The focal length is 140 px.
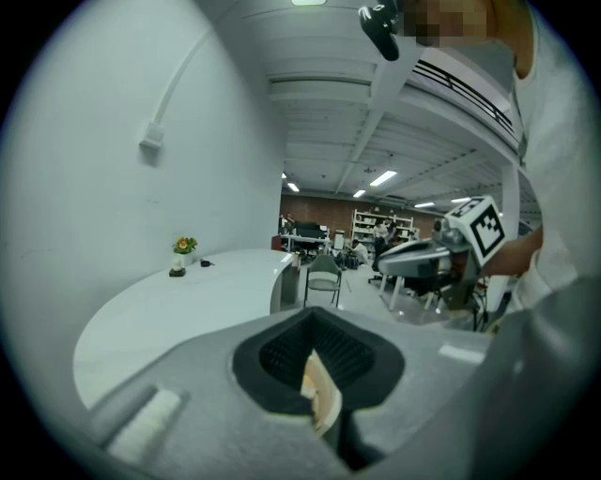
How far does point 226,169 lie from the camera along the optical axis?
872 mm

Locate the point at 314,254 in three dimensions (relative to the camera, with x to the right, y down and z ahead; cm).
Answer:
(25.9, 55.5, 437.4)

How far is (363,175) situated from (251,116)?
3.796 m

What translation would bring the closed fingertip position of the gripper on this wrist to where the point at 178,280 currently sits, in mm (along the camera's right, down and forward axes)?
(-522, 126, 336)

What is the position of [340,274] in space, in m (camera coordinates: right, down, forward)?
(0.511, 0.555, 2.021)

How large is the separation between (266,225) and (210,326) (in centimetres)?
153.2

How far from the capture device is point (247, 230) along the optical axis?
1.294 metres

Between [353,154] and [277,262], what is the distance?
2812mm

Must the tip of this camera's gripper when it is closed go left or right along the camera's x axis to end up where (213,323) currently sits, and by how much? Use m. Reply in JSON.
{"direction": "left", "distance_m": 0.252}

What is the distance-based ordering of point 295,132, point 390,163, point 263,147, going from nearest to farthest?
point 263,147 < point 295,132 < point 390,163

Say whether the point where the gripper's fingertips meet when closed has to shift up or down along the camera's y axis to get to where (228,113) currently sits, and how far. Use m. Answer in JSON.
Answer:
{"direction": "up", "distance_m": 0.909}

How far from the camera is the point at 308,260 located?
13.863 feet

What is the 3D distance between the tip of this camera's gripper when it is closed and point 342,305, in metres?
2.322

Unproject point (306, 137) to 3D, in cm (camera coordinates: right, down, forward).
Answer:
(1.4, -188.9, 235.7)

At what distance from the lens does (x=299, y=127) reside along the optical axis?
80.54 inches

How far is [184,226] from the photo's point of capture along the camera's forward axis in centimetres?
60.5

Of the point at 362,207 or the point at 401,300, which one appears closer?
the point at 401,300

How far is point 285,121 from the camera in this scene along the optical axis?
1837mm

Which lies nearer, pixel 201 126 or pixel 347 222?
pixel 201 126

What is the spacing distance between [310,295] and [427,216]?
5567 mm

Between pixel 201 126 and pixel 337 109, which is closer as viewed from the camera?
pixel 201 126

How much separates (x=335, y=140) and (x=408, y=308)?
130.74 inches

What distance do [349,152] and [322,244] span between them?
8.651 feet

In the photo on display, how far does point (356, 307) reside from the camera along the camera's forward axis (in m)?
2.043

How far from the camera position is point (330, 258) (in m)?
2.183

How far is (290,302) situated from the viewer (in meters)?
2.029

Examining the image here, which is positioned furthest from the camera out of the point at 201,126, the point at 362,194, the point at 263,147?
the point at 362,194
